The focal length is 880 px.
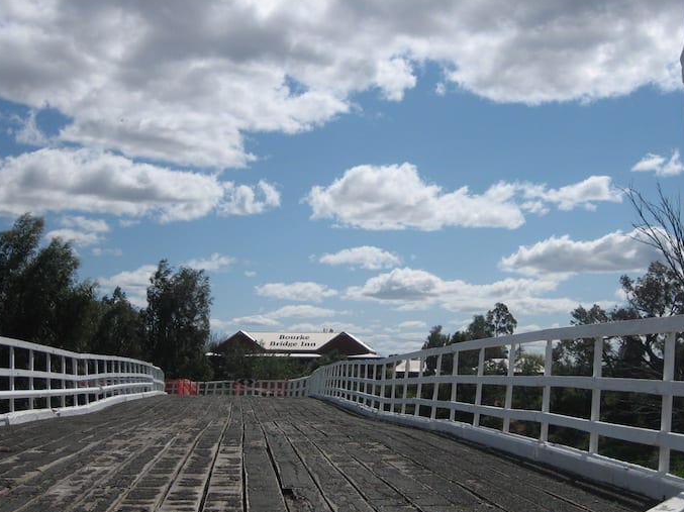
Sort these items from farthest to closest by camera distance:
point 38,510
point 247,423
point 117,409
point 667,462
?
point 117,409 → point 247,423 → point 667,462 → point 38,510

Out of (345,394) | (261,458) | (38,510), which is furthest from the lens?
(345,394)

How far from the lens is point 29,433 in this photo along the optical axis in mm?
10942

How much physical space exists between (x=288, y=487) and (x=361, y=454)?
2471mm

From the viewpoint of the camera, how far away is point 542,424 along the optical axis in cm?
923

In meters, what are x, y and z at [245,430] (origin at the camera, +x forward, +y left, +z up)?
(12.19, 1.34, -2.41)

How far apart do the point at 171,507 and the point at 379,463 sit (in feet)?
9.95

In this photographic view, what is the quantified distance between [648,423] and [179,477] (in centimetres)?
1384

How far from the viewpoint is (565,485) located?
7172 millimetres

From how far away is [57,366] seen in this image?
3159 cm

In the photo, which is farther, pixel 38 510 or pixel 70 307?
pixel 70 307

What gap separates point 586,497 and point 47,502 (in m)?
3.82

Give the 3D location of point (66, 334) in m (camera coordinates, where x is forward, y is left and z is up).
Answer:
(33.64, 10.50, -3.00)

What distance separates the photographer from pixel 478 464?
8494 millimetres

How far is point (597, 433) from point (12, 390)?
8646 millimetres

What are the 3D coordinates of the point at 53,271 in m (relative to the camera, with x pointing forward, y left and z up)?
(33.49, 10.94, -0.57)

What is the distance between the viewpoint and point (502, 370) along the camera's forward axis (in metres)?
30.2

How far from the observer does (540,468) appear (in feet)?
27.2

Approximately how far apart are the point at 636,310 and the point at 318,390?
1231cm

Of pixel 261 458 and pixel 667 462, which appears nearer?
pixel 667 462

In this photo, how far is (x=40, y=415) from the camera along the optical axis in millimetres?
13938

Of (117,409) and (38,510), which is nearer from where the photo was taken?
(38,510)

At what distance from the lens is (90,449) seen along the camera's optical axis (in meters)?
9.04
